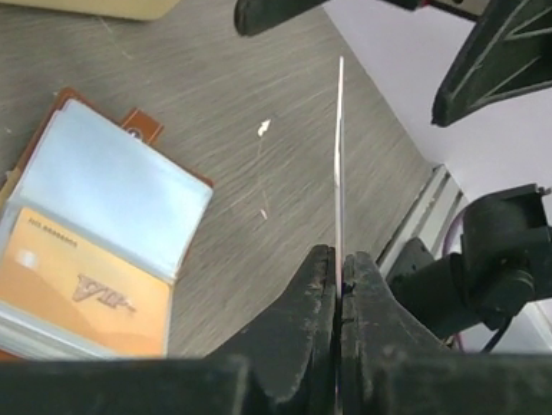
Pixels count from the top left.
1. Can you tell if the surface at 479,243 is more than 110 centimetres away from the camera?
no
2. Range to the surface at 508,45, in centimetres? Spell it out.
twenty centimetres
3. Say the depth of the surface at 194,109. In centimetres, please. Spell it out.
forty-six centimetres
